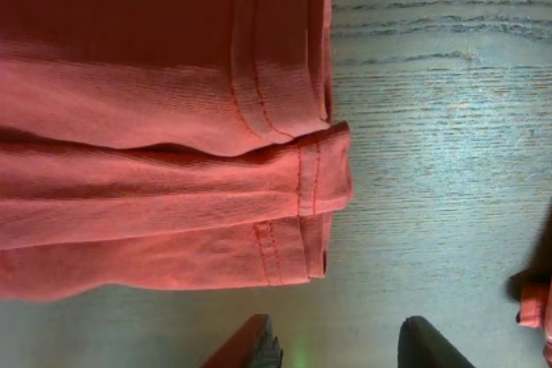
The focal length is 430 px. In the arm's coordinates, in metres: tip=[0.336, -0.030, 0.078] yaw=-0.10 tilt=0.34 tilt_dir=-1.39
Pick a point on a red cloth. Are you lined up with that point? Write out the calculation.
Red cloth: pixel (132, 149)
Spot straight below the gripper: (318, 163)
Error right in the picture ~ -0.057 m
Error up in the picture ~ 0.007 m
Picture right, in the arm's axes = (cos(yaw), sin(yaw)) = (cos(-0.10), sin(-0.10)) = (0.995, -0.100)
Picture up, in the arm's axes = (-sin(yaw), cos(yaw)) = (0.100, 0.995)
Move = error right * picture right + error up * picture up = -0.057 * (0.995, -0.100) + 0.007 * (0.100, 0.995) = (-0.056, 0.013) m
Goal = tip + move = (0.336, -0.030) + (-0.056, 0.013) = (0.280, -0.017) m
Length of the move = sqrt((-0.056)**2 + 0.013**2) = 0.057 m
Lined up (within 0.02 m)? 0.057 >= 0.02, so no
